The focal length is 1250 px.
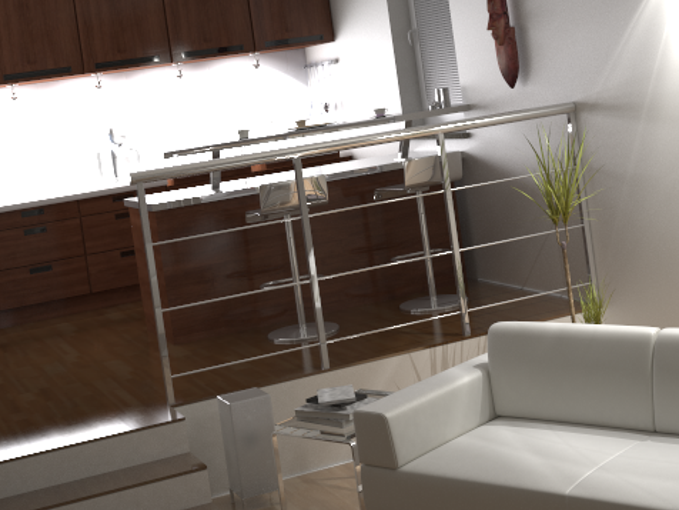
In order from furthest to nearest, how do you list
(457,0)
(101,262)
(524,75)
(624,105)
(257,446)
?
(101,262) → (457,0) → (524,75) → (624,105) → (257,446)

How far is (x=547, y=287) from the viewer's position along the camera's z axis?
22.8 ft

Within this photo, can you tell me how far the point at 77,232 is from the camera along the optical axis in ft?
27.5

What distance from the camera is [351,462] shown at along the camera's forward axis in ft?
19.6

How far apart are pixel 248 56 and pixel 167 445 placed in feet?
15.1

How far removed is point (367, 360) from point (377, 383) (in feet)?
0.40

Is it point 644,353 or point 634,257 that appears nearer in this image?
point 644,353

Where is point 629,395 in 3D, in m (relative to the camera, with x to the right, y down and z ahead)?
(1.04, 0.49, 4.60)

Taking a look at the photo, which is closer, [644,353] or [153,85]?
[644,353]

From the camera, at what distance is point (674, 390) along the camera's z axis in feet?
14.7

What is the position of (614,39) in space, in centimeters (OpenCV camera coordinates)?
(131, -103, 593)

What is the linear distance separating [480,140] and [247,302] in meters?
1.65

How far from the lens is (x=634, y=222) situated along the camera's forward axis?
6.08m

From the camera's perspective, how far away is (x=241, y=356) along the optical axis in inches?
253

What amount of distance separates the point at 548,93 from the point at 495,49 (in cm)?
45

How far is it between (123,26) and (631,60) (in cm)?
385

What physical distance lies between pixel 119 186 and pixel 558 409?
4.46m

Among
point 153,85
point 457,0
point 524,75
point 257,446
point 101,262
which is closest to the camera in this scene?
point 257,446

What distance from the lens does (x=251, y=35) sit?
8.72 meters

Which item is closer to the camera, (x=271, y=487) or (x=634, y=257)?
(x=271, y=487)

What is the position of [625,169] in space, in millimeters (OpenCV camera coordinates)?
(1378, -417, 6054)

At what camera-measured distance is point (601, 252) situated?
6388mm

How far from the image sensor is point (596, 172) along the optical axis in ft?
20.6
